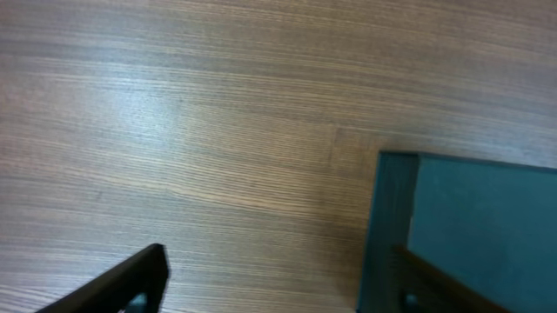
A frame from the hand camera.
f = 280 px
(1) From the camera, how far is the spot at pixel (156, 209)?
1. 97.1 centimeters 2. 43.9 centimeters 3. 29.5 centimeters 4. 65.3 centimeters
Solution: 3. 29.5 centimeters
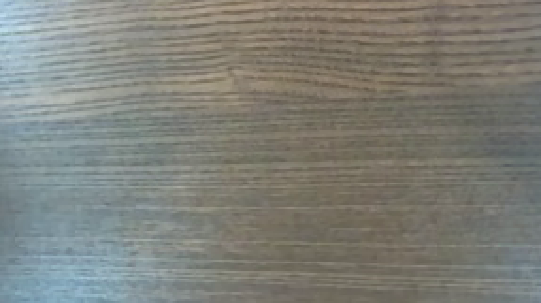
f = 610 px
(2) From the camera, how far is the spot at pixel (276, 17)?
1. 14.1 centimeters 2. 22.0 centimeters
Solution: 2. 22.0 centimeters
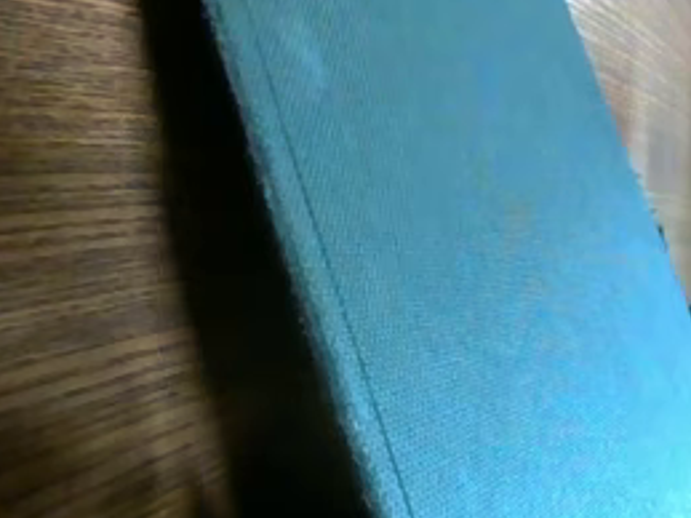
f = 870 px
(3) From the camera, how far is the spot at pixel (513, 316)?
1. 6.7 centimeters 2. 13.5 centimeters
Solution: 2. 13.5 centimeters
